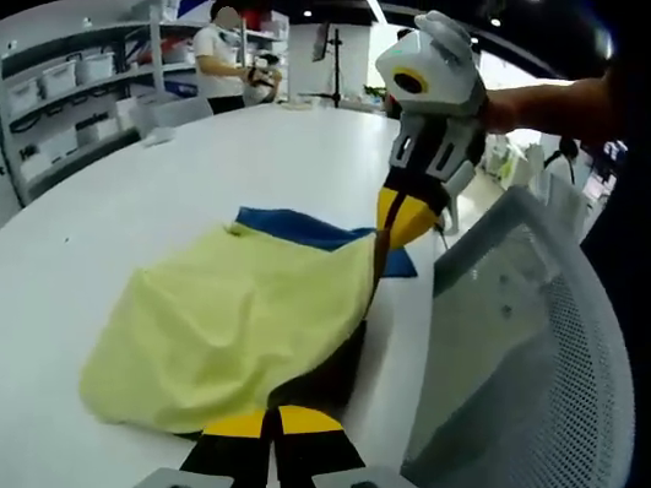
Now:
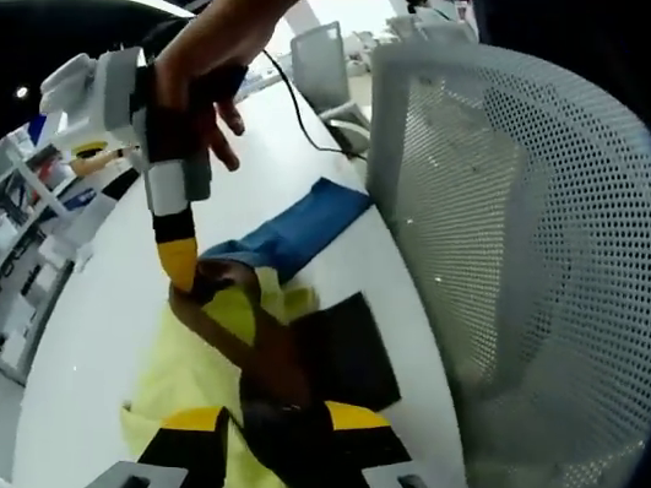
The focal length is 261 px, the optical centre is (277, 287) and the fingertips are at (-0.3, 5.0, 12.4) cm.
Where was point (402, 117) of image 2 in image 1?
[496, 238]
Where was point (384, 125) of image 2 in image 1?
[481, 233]
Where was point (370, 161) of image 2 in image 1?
[453, 249]
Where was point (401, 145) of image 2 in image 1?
[482, 254]
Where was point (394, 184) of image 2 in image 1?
[459, 274]
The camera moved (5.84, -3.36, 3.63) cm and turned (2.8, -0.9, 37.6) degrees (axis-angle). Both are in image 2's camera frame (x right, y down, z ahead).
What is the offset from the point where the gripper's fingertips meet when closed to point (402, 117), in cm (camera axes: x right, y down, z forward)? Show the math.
Match in image 1: (496, 238)
Lens distortion: too large to triangulate
Depth by eye ≈ 18.7 cm
Right of the camera ≈ 11.9 cm
Down from the camera ≈ -16.2 cm
From the fingertips = (right, down, depth) − fingertips = (11.9, -16.2, 18.7) − (-0.3, 5.0, 12.4) = (12.2, -21.2, 6.3) cm
Would the fingertips close on that exact spot? no
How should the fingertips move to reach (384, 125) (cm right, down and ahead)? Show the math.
Match in image 1: (481, 233)
Lens distortion: too large to triangulate
Depth by eye ≈ 21.1 cm
Right of the camera ≈ 10.9 cm
Down from the camera ≈ -16.5 cm
From the fingertips = (right, down, depth) − fingertips = (10.9, -16.5, 21.1) − (-0.3, 5.0, 12.4) = (11.2, -21.5, 8.7) cm
Would the fingertips close on that exact spot? no
